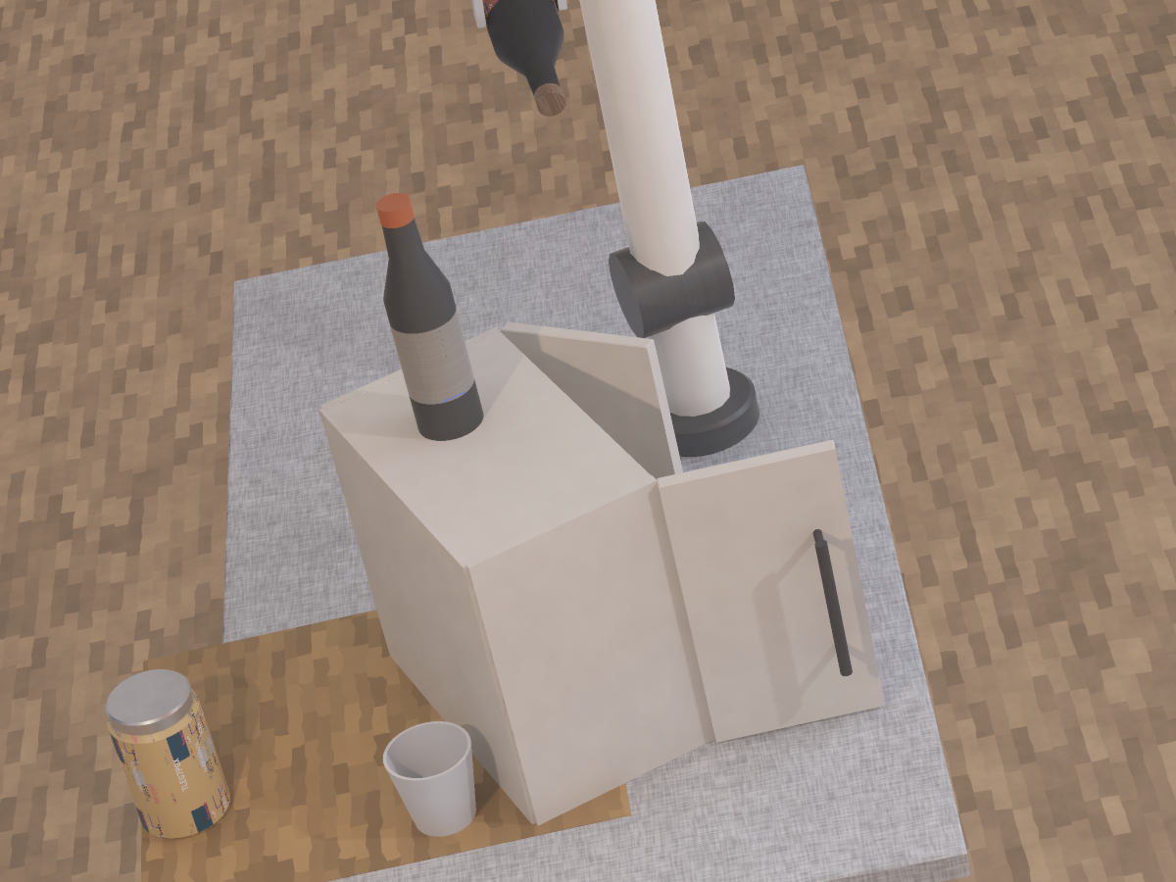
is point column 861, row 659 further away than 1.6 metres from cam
yep

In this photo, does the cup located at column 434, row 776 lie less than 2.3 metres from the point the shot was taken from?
nope

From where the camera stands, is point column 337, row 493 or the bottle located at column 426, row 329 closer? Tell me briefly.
The bottle located at column 426, row 329 is the nearer one.

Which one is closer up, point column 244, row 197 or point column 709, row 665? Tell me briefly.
Looks like point column 709, row 665.

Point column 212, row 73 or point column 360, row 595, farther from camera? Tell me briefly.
point column 212, row 73

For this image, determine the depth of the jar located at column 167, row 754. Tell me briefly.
Roughly 3.16 metres from the viewpoint.

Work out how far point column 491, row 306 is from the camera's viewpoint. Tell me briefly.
Roughly 3.87 metres.

